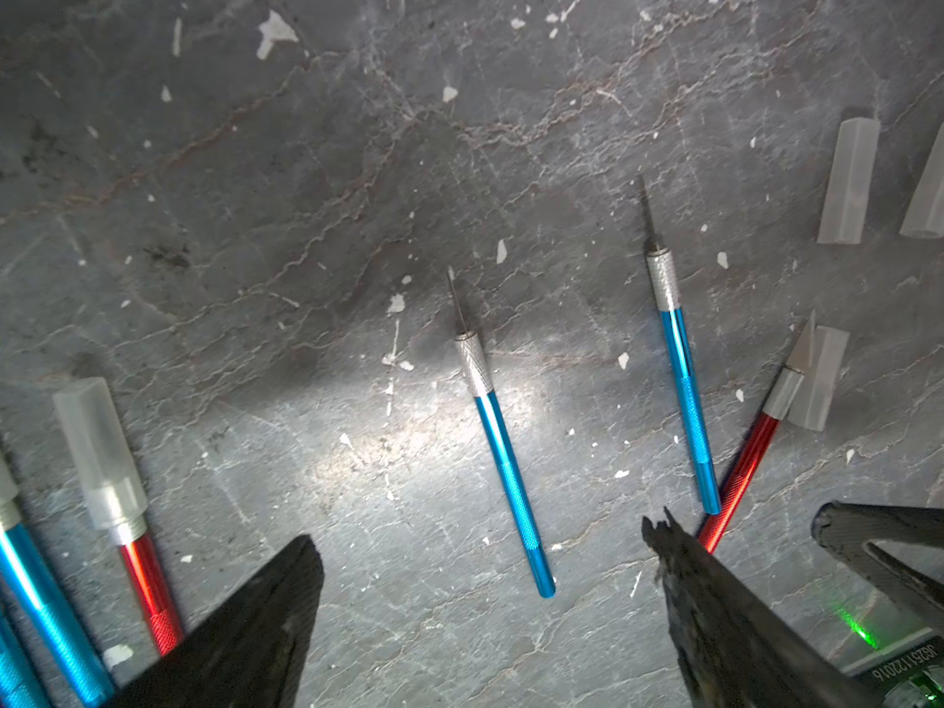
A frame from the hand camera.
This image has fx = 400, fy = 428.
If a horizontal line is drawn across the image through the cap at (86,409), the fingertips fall below it.
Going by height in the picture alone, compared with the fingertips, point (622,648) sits lower.
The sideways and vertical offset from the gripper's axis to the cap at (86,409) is 4.3in to the left and 0.9in up.
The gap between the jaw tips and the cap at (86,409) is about 4.6in.
